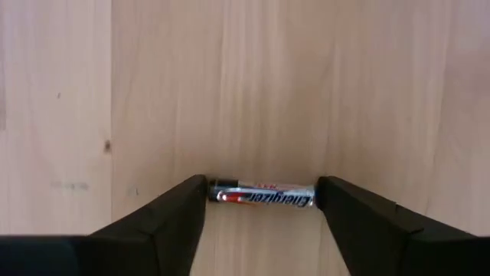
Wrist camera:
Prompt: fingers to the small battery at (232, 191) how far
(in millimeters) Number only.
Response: 22

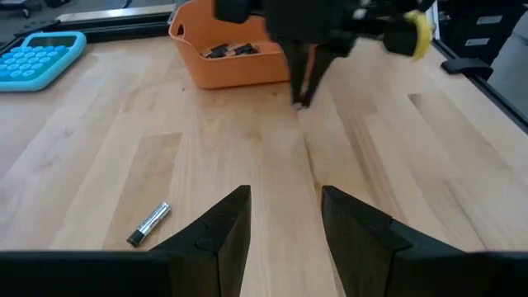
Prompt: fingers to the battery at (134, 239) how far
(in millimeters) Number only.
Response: 168

